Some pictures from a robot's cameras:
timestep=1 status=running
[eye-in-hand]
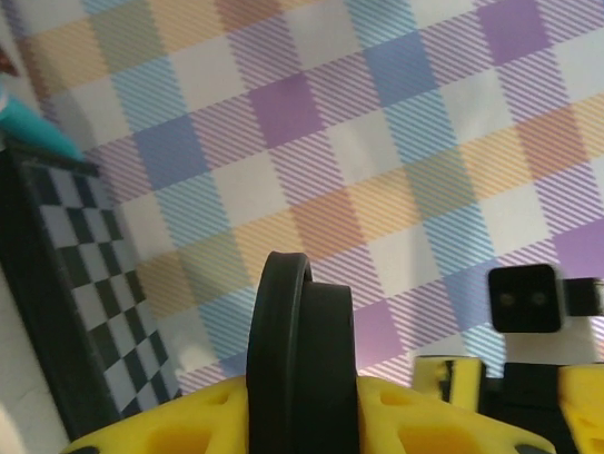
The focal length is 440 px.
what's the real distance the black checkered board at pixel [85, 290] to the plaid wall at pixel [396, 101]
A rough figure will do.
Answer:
475 mm
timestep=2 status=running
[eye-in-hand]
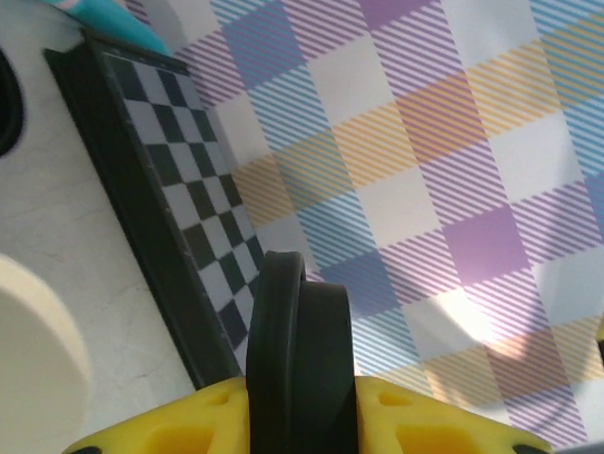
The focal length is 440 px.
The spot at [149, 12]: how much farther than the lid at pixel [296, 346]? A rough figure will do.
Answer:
505 mm
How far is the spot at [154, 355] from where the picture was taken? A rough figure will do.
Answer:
351 mm
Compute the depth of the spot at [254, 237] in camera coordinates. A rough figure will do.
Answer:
525 mm
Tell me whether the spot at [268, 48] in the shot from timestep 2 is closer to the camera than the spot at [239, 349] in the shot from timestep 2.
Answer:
No
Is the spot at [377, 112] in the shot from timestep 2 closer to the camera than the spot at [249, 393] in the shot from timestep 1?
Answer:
No
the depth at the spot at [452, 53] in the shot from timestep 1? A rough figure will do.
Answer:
633 mm
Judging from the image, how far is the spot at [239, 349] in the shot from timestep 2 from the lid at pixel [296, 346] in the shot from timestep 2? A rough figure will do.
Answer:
330 mm
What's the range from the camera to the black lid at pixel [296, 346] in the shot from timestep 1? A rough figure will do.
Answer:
84 mm
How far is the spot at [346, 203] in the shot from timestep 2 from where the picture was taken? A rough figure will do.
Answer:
589 mm
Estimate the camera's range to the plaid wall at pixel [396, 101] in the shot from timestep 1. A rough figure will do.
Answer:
634 mm
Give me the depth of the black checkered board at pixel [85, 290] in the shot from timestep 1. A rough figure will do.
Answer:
404 mm
